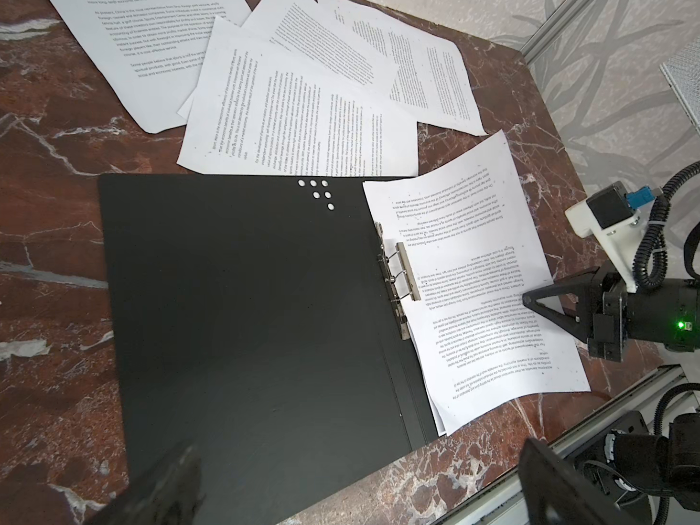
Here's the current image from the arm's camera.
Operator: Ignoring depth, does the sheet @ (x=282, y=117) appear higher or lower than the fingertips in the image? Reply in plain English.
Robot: In the image, the sheet @ (x=282, y=117) appears higher than the fingertips.
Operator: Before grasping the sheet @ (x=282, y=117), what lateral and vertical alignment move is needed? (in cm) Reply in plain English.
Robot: 8.9 centimeters left and 7.2 centimeters up to line up with the sheet @ (x=282, y=117).
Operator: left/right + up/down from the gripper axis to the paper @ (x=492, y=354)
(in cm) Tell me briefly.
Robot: You'd move 17.6 centimeters right and 18.6 centimeters down.
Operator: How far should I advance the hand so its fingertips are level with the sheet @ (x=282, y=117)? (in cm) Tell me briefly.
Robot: The sheet @ (x=282, y=117): 37.3 centimeters.
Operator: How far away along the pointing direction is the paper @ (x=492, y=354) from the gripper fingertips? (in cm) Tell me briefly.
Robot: Something like 26.5 centimeters.
